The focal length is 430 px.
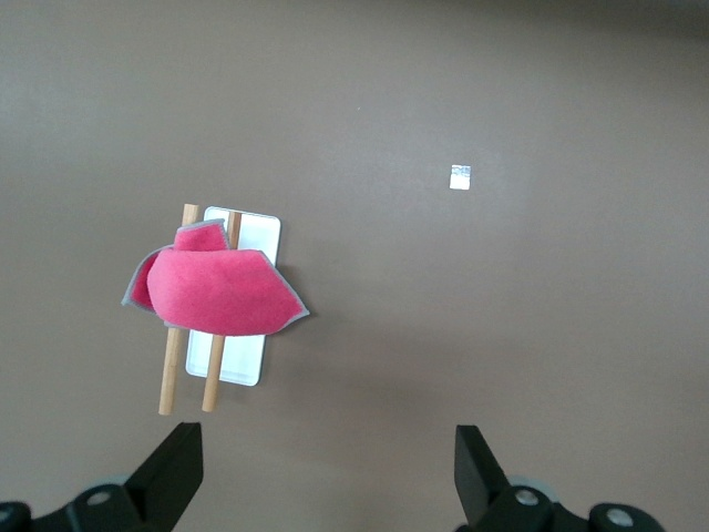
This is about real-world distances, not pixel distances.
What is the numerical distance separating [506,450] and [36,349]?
692 mm

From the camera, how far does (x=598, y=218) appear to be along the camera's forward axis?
1.821 feet

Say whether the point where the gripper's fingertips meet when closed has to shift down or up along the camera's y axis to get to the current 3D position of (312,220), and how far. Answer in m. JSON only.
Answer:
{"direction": "up", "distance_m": 0.131}

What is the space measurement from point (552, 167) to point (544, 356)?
24.9 cm

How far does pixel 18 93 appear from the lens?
59.3cm

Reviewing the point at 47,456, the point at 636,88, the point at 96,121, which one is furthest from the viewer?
the point at 47,456

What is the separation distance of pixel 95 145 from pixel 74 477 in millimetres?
489

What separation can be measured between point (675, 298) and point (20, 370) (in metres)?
0.924

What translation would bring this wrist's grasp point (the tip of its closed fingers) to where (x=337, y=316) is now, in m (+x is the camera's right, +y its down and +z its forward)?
(-0.018, 0.000, 0.426)

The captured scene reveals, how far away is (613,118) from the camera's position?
54.4 centimetres

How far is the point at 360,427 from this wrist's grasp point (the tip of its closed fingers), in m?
0.464

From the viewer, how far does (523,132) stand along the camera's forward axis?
55.3 centimetres

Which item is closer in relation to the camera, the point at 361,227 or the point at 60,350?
the point at 361,227

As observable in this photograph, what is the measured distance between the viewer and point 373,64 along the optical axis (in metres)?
0.558

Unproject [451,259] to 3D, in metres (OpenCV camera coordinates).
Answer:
(0.124, -0.014, 0.573)

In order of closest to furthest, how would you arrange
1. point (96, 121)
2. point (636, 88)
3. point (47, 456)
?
point (636, 88)
point (96, 121)
point (47, 456)

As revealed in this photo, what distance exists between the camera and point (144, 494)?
113 millimetres

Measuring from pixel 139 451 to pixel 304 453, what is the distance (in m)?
0.246

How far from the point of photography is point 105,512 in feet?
0.321

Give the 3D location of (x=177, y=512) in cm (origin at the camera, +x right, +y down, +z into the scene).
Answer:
(-5.5, 7.3, 12.9)

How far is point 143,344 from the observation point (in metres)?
0.613

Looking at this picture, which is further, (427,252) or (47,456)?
(47,456)

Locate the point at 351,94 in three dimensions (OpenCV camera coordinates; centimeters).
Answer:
(-0.8, -23.1, 56.3)

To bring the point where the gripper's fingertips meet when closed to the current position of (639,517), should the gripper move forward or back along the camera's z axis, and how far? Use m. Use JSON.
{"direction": "back", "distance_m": 0.070}

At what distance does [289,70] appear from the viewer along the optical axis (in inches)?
22.28

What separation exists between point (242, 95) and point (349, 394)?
16.98 inches

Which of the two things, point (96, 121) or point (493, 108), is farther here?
point (96, 121)
